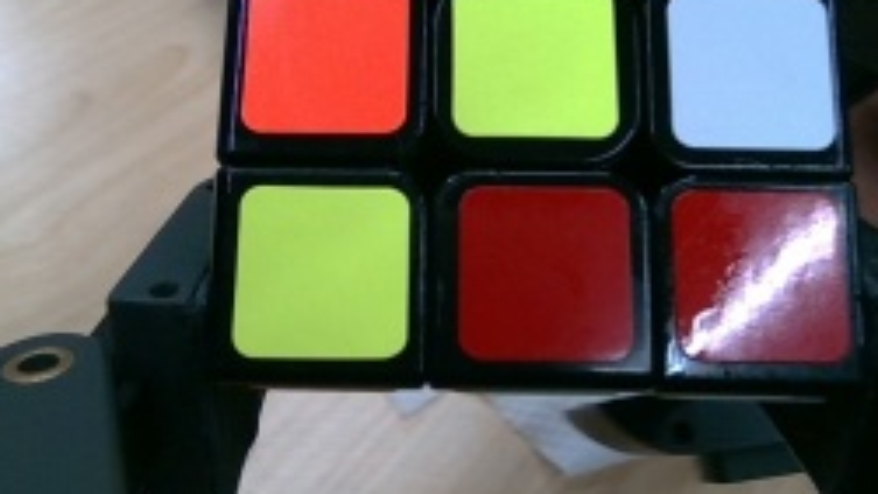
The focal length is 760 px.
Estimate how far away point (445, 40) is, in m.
0.08
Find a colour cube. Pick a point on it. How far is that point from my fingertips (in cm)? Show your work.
Where the fingertips would meet: pixel (486, 219), depth ≈ 11.2 cm
Colour cube: pixel (536, 211), depth ≈ 7.5 cm
Ahead = object depth - fingertip depth = 7.5 - 11.2 = -3.7 cm
Right of the fingertips ≈ 0.2 cm
Down from the fingertips ≈ -0.1 cm
Distance = √(ahead² + right² + down²) = √((-3.7)² + 0.2² + (-0.1)²) = 3.7 cm
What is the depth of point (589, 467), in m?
0.21
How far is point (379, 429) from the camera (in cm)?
20.7
